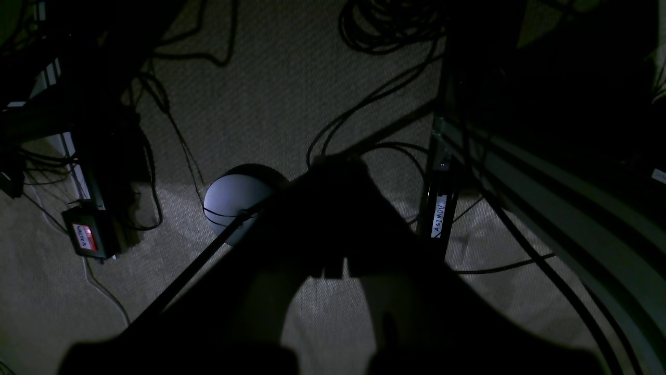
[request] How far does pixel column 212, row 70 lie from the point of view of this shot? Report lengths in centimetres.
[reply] 66.5 centimetres
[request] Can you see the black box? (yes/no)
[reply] yes
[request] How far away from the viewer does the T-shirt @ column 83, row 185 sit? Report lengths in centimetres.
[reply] T-shirt not visible
